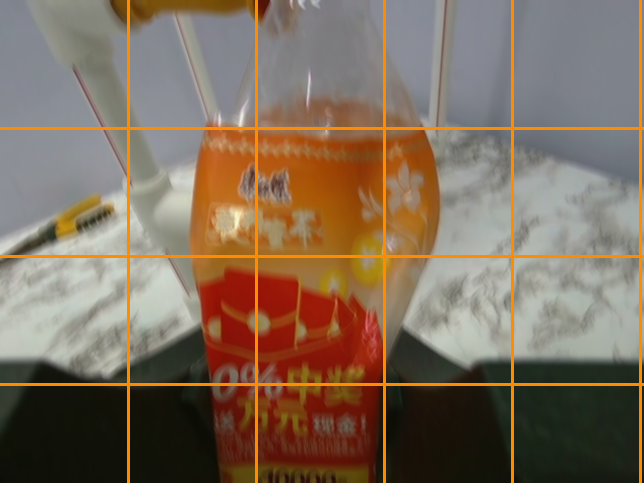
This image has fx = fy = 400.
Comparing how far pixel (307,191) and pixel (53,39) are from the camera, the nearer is pixel (307,191).
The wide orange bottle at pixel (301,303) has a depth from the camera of 7.4 centimetres.
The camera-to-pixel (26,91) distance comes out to 52.0 centimetres.
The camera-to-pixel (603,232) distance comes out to 45.9 centimetres.
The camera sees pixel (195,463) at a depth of 7.3 centimetres.
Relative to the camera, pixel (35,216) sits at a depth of 59.5 centimetres.
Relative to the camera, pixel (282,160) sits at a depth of 7.6 centimetres.
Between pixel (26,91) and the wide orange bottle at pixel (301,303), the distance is 63.4 centimetres.
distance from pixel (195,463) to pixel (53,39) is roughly 25.0 centimetres
